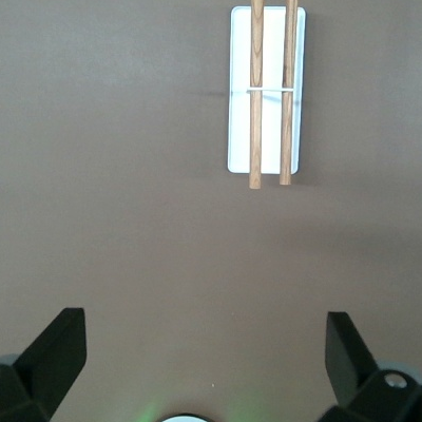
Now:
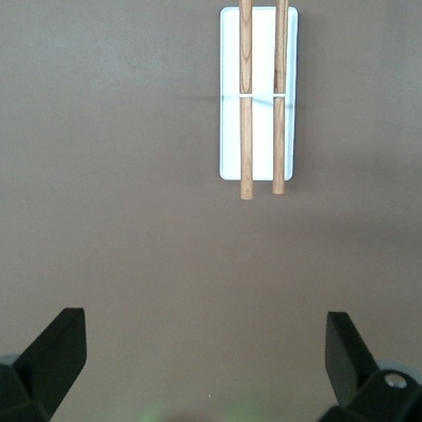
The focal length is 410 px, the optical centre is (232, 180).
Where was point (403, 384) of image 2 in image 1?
on the gripper
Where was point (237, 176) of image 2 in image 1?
[246, 168]
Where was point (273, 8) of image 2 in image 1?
[283, 8]
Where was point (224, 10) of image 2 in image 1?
[234, 9]
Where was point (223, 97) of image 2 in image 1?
[232, 93]
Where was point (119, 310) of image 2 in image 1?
[126, 300]
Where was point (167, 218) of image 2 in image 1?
[175, 210]
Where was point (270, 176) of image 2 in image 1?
[277, 170]
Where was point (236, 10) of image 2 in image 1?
[247, 8]
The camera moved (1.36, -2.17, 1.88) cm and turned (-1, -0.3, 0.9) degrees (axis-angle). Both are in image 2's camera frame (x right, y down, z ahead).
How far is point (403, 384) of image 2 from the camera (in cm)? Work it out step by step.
In image 1: it moves with the camera, so can't triangulate
Depth ≈ 10.3 cm
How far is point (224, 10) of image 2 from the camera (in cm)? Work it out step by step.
In image 1: (234, 9)
Lens distortion: small
Corrected for the turn = (234, 9) rotated by (1, 0.3, -0.9) degrees = (233, 1)
Disparity in x = 233 - 224 = 9 px, too small to triangulate
Depth ≈ 56.3 cm
